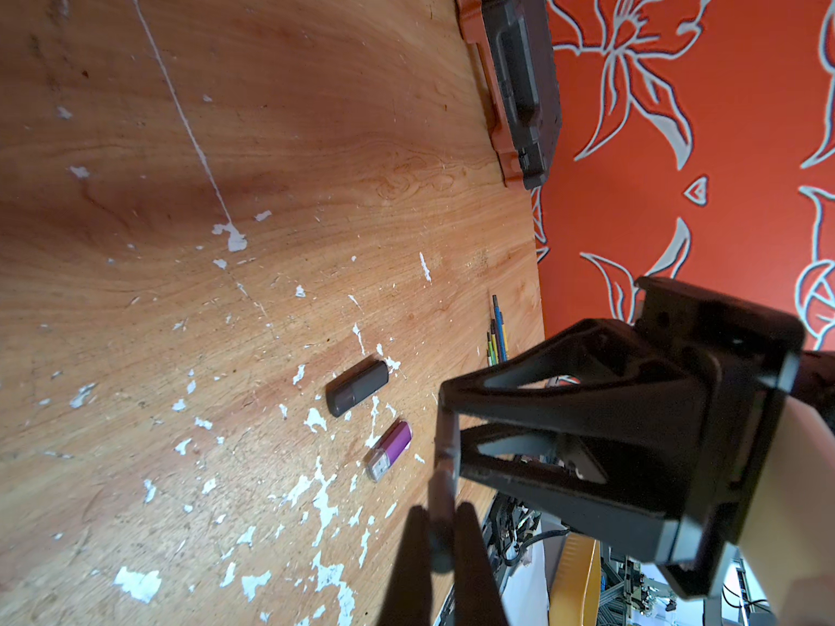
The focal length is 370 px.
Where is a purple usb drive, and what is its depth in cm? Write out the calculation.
Pixel: (396, 438)
Edges: (368, 474), (409, 425)
Size in pixels = √((409 - 368)² + (474 - 425)²) = 64 px
Actual size ≈ 4.8 cm
Distance from the camera = focal length × actual size / size in pixels = 370 × 4.8 / 64 = 27.8 cm
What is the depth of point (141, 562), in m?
0.145
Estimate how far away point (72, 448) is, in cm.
12.8
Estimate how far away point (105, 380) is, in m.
0.136
